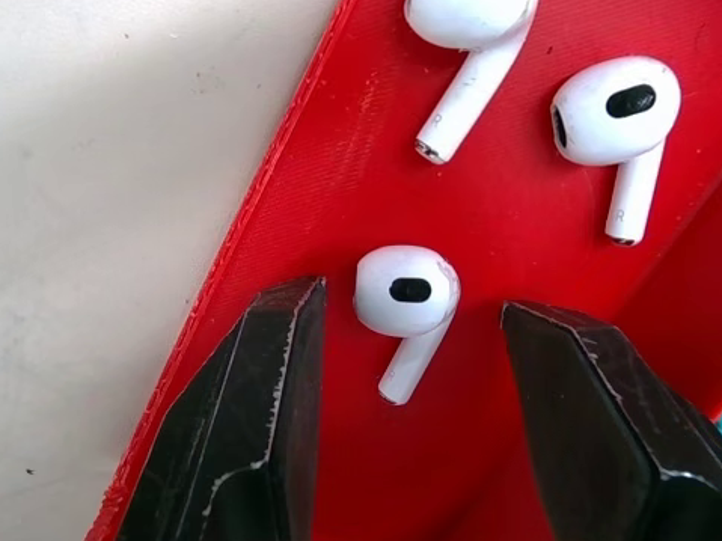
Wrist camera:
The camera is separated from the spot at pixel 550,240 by 104 millimeters.
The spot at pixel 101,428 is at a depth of 116 millimeters.
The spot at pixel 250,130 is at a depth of 96 millimeters.
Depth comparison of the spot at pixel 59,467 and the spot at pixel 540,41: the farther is the spot at pixel 59,467.
